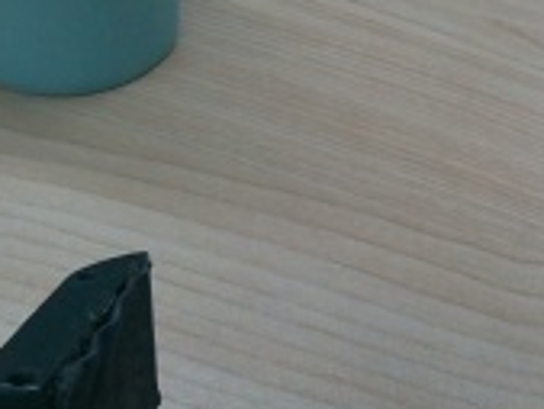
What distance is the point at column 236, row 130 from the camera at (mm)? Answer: 201 millimeters
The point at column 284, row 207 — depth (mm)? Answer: 184 millimeters
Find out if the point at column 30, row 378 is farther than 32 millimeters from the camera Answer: Yes
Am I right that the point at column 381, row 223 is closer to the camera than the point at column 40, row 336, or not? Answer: No
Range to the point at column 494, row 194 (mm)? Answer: 190 millimeters
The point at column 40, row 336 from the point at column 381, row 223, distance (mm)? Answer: 119 millimeters
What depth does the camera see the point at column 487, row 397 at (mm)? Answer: 152 millimeters
